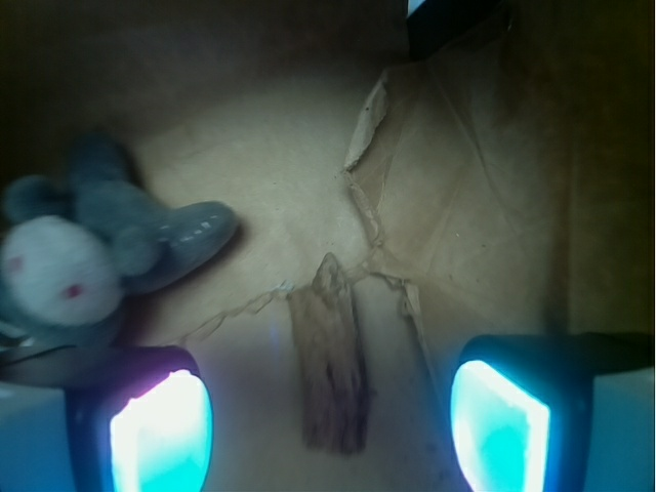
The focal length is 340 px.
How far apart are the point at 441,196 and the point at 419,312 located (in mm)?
42

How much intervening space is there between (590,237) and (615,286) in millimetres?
16

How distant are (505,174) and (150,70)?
12.6 cm

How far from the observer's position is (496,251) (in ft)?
0.394

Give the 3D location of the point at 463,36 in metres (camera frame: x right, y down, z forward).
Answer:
(0.050, -0.071, 0.106)

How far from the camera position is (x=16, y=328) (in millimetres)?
86

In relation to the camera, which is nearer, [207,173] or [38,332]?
[38,332]

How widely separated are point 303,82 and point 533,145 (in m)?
0.083

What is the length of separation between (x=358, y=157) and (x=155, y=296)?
0.083m

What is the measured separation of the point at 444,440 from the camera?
0.379ft

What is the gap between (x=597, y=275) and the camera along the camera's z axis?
9.1cm

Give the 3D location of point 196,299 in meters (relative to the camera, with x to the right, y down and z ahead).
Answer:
(-0.040, 0.017, 0.117)

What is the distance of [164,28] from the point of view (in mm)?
100

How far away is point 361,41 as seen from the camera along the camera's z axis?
120 mm

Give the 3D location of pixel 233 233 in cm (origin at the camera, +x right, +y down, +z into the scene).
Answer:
(-2.5, -0.6, 10.8)

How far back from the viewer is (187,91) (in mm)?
115

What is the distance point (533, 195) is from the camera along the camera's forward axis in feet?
0.376

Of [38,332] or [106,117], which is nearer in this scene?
[38,332]

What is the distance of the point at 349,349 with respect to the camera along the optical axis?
10.6cm

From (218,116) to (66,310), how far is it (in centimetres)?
7.9
